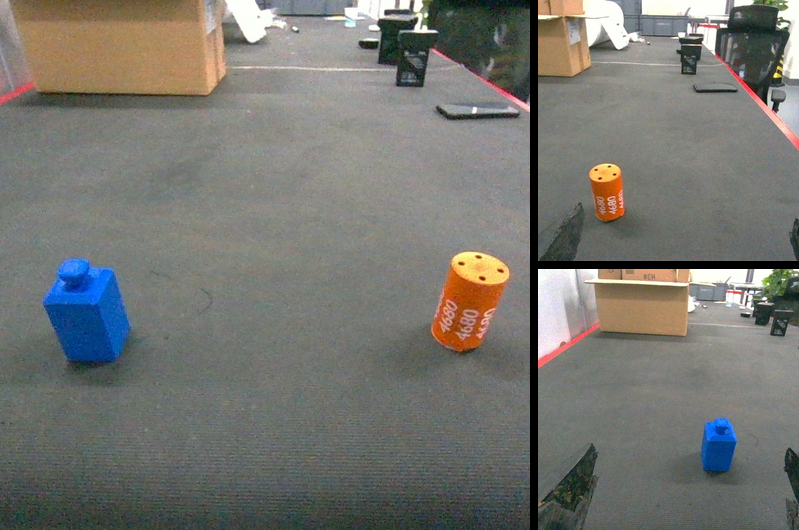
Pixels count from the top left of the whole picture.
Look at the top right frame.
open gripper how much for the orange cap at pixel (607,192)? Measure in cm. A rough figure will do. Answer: About 4 centimeters
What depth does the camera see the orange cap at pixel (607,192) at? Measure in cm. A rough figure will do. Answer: About 36 centimeters
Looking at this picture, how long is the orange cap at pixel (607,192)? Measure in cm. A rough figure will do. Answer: About 9 centimeters
